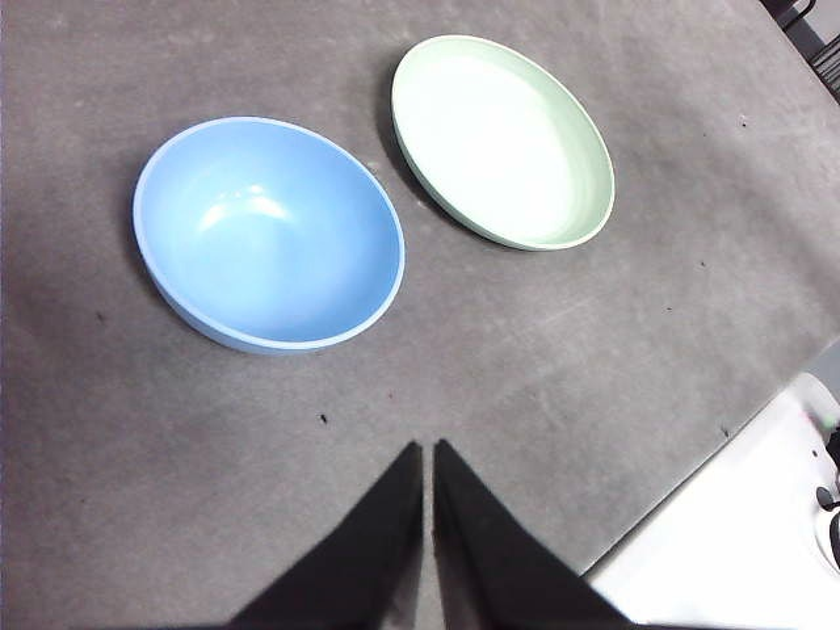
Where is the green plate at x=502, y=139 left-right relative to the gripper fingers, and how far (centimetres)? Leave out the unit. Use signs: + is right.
5.9
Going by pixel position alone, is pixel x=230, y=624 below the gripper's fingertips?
yep
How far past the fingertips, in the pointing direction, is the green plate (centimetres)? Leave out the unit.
41.0
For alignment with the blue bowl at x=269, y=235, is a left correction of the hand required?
yep
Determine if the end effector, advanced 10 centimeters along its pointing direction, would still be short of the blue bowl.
yep
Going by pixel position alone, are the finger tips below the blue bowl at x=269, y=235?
yep
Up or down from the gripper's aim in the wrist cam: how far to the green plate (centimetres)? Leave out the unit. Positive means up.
3.5
